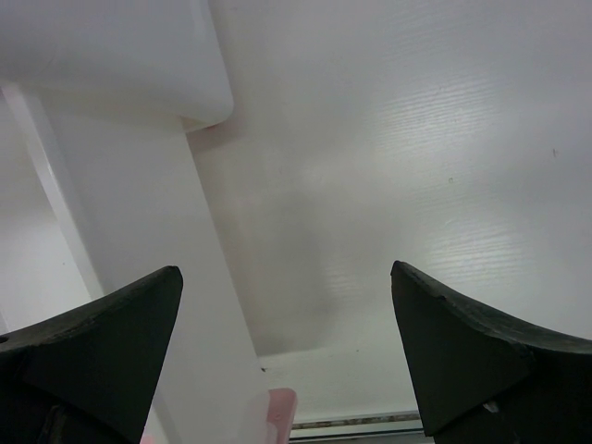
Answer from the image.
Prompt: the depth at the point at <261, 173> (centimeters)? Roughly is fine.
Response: ~38 centimeters

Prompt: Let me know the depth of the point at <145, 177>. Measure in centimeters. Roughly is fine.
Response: ~22 centimeters

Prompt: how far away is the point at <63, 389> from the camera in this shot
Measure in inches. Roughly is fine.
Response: ~3 inches

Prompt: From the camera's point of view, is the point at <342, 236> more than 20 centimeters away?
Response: Yep

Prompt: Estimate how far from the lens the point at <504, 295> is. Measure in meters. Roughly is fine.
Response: ~0.36 meters

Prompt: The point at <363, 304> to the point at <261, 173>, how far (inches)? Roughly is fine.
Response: ~7 inches

